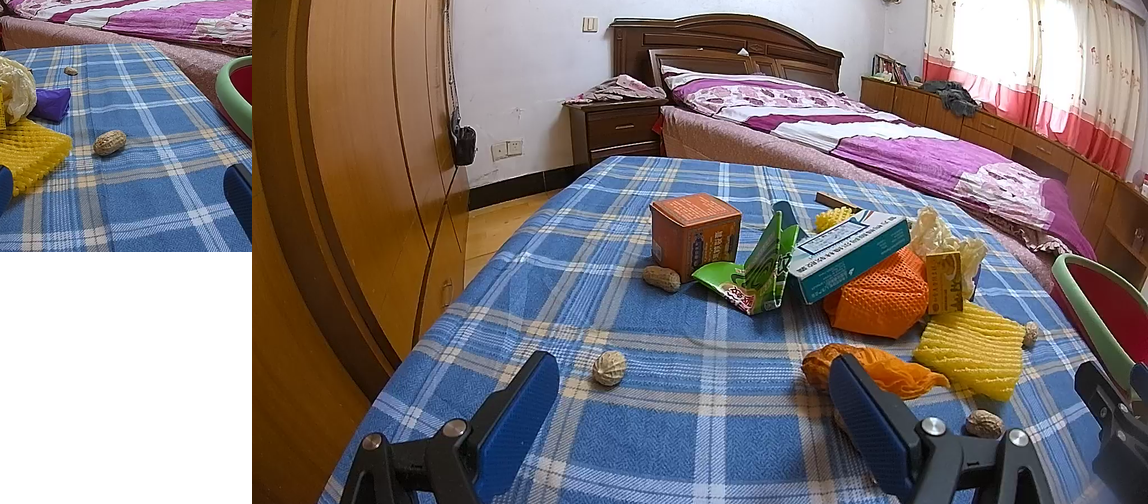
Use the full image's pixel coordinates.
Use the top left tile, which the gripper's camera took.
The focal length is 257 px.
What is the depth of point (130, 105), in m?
0.280
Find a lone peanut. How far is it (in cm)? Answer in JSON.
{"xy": [109, 142], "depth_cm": 20.1}
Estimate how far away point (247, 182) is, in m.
0.088
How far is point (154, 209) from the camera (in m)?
0.153
